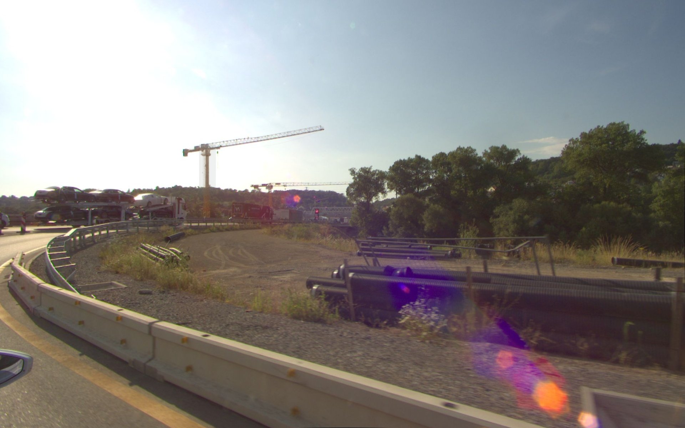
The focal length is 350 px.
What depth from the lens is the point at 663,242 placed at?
7649 centimetres

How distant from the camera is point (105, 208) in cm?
3713

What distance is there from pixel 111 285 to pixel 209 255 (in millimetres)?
12120

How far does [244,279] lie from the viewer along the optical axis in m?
13.2

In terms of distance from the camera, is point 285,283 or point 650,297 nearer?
point 650,297

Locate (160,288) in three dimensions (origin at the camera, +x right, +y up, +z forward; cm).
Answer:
(-462, -165, 888)

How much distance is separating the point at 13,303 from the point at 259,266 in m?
11.2

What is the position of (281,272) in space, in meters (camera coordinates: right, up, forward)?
(-2.60, -2.12, 14.80)

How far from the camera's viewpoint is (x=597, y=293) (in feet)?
15.4

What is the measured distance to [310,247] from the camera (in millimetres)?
27978

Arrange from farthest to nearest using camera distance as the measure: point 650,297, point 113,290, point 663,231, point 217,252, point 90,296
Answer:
point 663,231 > point 217,252 > point 113,290 > point 90,296 > point 650,297

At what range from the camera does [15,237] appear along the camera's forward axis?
2089cm

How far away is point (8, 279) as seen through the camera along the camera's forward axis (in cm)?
930

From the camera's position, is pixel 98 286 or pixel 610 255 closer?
pixel 98 286

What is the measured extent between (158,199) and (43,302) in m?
43.6

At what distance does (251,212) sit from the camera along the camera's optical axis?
72.3 metres

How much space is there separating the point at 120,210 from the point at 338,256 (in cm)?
2905

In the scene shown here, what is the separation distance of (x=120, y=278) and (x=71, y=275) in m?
1.47

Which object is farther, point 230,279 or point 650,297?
point 230,279

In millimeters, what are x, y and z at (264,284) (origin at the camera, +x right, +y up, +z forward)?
(-2655, -2089, 11936)

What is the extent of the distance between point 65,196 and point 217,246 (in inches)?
712

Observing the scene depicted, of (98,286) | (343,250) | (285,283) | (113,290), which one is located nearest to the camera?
(113,290)

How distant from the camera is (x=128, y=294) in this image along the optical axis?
7621mm
